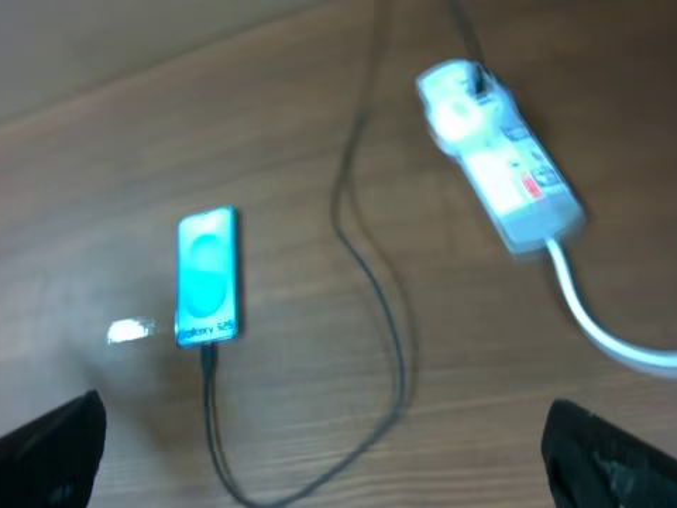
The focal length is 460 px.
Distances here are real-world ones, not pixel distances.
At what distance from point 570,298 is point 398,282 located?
0.142 m

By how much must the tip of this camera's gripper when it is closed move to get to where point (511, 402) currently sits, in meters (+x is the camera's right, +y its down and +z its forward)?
(0.140, 0.083, 0.270)

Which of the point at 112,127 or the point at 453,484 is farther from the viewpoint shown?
the point at 112,127

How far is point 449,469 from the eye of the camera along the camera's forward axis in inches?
14.16

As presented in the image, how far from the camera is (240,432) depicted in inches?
16.20

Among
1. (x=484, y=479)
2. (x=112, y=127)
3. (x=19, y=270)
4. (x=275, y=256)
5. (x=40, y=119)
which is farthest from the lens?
(x=40, y=119)

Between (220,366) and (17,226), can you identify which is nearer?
(220,366)

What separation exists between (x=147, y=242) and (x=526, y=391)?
0.419 meters

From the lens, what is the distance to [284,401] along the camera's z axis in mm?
412

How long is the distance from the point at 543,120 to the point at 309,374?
330mm

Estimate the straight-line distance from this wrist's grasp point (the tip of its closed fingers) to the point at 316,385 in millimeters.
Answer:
326

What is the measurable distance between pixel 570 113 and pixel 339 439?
37.1 cm

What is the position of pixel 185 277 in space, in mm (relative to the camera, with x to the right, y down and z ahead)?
(-163, 25, 483)

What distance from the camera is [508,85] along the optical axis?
1.547 ft

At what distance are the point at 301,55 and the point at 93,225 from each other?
0.331m

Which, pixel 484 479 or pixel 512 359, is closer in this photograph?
pixel 484 479

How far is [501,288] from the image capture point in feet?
1.310

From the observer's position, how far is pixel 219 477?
401 millimetres

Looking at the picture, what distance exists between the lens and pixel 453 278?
41.3 cm

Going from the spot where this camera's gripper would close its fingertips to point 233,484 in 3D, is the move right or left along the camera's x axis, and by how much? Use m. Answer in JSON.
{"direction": "left", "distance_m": 0.089}

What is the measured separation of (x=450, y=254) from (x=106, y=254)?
39.2cm

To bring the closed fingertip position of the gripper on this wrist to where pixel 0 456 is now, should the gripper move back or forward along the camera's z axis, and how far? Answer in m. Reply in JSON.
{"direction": "back", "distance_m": 0.030}

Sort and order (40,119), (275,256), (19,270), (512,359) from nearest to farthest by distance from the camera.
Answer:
(512,359) < (275,256) < (19,270) < (40,119)

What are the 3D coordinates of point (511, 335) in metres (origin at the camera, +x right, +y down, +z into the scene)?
(0.143, 0.067, 0.383)

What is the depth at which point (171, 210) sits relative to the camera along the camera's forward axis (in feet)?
1.734

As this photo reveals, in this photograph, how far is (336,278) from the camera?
0.442m

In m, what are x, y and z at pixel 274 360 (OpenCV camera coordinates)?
(-0.060, 0.100, 0.428)
